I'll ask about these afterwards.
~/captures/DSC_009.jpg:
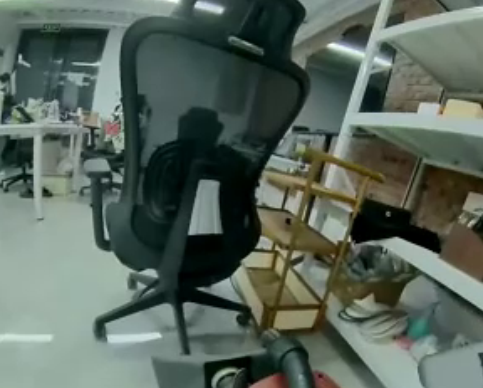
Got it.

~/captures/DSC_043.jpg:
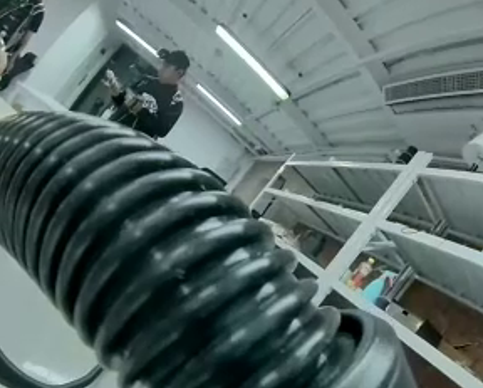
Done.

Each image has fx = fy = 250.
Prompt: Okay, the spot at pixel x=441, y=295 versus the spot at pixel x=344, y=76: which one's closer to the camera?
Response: Depth-wise, of the spot at pixel x=441, y=295 and the spot at pixel x=344, y=76, the nearer is the spot at pixel x=441, y=295.

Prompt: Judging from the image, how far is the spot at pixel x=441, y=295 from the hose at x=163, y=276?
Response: From the spot at pixel x=441, y=295 to the hose at x=163, y=276 it is 1793 millimeters.

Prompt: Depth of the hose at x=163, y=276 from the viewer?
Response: The hose at x=163, y=276 has a depth from the camera of 62 millimeters.

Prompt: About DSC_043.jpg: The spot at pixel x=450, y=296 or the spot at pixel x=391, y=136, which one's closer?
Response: Of the spot at pixel x=391, y=136 and the spot at pixel x=450, y=296, the lower depth value goes to the spot at pixel x=450, y=296.

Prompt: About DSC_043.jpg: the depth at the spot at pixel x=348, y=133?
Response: The spot at pixel x=348, y=133 has a depth from the camera of 3645 millimeters.

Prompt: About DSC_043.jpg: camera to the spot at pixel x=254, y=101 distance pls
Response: The camera is separated from the spot at pixel x=254, y=101 by 5308 millimeters.

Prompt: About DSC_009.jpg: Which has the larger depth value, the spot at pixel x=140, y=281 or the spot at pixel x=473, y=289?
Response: Between the spot at pixel x=140, y=281 and the spot at pixel x=473, y=289, the greater distance from the camera belongs to the spot at pixel x=140, y=281.

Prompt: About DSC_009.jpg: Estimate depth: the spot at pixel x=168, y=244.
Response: The distance between the camera and the spot at pixel x=168, y=244 comes out to 722 millimeters.

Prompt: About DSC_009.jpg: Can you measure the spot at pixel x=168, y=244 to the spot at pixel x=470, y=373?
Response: The distance from the spot at pixel x=168, y=244 to the spot at pixel x=470, y=373 is 729 millimeters.

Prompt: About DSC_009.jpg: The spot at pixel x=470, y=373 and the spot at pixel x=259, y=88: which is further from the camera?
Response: In terms of distance to the camera, between the spot at pixel x=470, y=373 and the spot at pixel x=259, y=88 the larger belongs to the spot at pixel x=259, y=88.

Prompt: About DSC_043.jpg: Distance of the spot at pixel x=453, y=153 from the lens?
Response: Along the camera's viewing axis, the spot at pixel x=453, y=153 is 1764 millimeters out.

